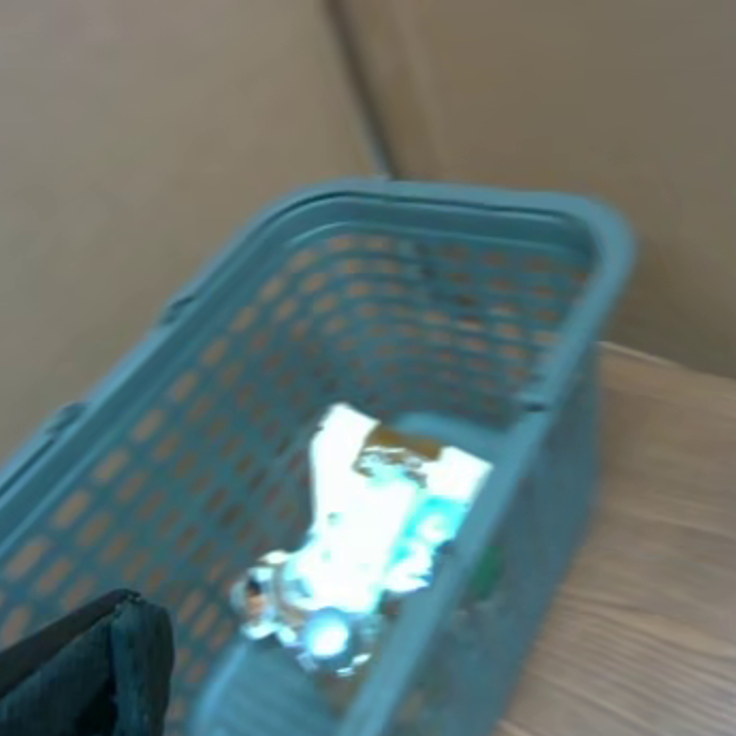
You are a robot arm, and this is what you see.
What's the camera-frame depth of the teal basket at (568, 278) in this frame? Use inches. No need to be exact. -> Around 19 inches.
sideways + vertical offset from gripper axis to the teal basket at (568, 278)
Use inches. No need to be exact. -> 3 inches right and 3 inches down.
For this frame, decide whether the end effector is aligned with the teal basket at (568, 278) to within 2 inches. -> No.
